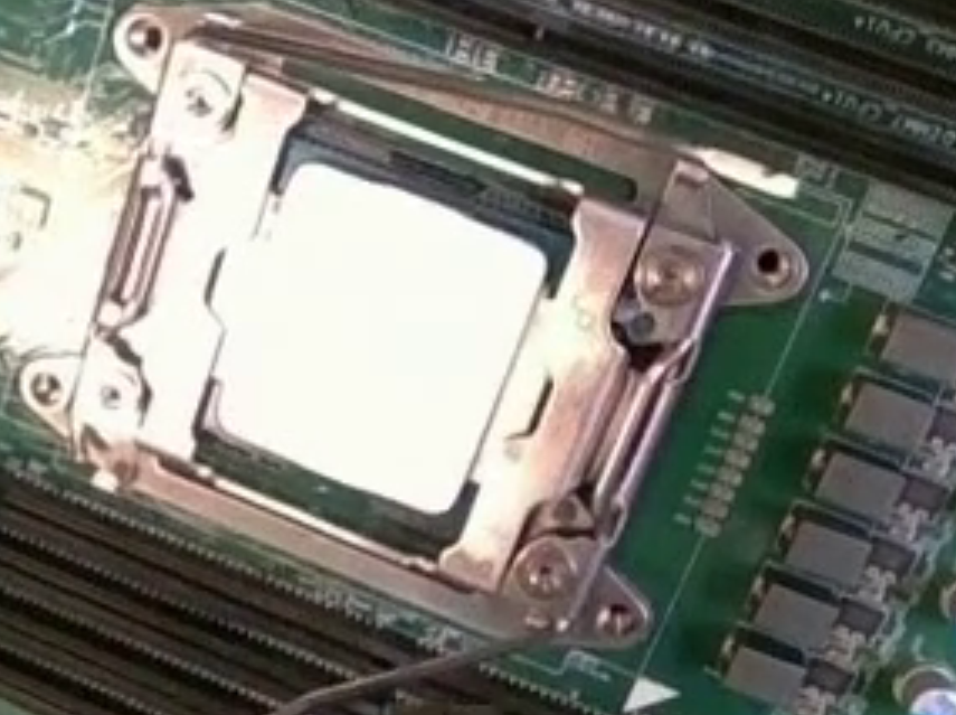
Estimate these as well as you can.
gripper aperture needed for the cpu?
4.3 centimetres.
